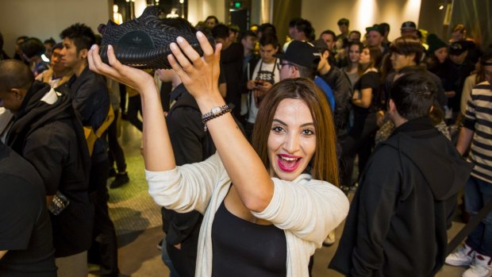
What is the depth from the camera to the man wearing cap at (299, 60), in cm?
287.9
